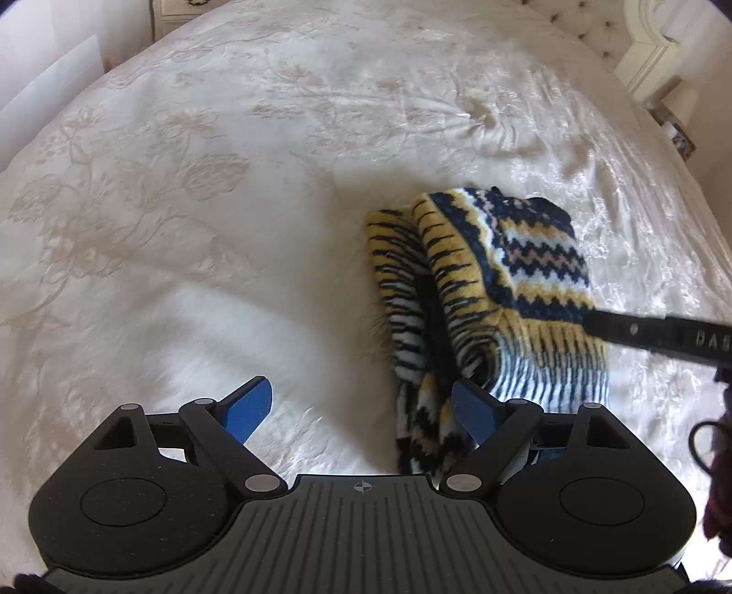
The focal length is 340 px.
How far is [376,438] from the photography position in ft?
0.687

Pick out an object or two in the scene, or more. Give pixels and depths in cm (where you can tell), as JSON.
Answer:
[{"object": "cream bedspread", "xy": [229, 183], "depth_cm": 24.7}, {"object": "tufted headboard", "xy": [641, 46]}, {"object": "small knitted sweater", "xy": [517, 261], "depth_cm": 26.1}]

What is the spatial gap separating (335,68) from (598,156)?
51.9 centimetres

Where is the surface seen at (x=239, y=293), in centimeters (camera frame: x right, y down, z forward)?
(-8.0, -0.9, 21.4)

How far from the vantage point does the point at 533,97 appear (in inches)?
21.67

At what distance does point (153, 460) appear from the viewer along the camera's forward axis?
0.061 m

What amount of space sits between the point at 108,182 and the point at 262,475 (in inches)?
10.74

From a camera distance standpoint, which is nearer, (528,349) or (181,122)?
(528,349)

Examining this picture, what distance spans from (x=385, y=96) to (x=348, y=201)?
208 millimetres

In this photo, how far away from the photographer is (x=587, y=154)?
0.496 metres

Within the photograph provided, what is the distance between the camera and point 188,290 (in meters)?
0.200

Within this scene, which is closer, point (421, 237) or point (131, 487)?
point (131, 487)

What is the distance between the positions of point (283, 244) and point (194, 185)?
91 mm

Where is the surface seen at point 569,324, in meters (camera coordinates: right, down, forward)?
(0.174, 0.015, 0.247)

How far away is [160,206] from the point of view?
217 millimetres

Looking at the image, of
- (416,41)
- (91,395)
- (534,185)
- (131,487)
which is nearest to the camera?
(131,487)

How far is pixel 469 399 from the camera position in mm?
118

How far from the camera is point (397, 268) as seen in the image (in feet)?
0.819
